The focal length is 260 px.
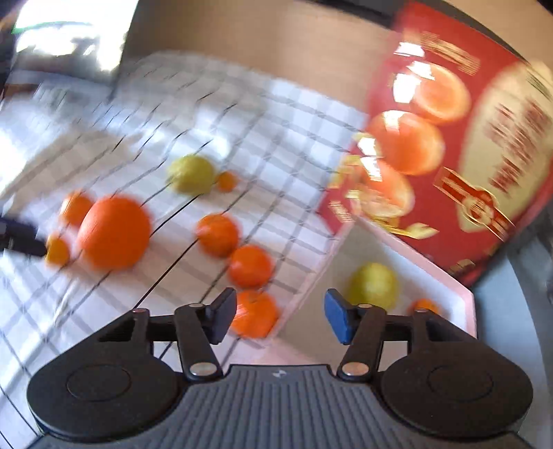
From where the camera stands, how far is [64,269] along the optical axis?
7.63 inches

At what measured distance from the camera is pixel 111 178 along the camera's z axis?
312mm

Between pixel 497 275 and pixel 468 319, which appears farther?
pixel 497 275

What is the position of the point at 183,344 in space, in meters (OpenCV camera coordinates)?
(-0.028, 0.033, 0.066)

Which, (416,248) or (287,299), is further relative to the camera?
(416,248)

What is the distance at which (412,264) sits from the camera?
284 millimetres

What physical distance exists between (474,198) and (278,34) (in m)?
0.357

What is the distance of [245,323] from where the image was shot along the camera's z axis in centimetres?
20.4

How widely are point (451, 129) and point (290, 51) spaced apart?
258 millimetres

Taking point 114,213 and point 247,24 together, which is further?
point 247,24

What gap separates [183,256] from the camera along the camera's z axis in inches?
10.34

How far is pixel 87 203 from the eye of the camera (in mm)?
226

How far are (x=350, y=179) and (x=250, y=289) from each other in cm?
19.3

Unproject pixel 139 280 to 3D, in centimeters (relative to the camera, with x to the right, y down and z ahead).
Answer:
(-13.7, 4.8, 22.2)

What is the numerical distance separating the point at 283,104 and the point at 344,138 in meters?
0.109

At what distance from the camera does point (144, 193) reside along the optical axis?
313 mm

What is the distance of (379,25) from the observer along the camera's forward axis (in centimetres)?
25.2

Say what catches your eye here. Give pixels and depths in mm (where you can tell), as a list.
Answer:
- small orange (425, 305)
- green fruit (373, 284): 243 mm
- box (408, 249): 281 mm
- tangerine (254, 312): 205 mm
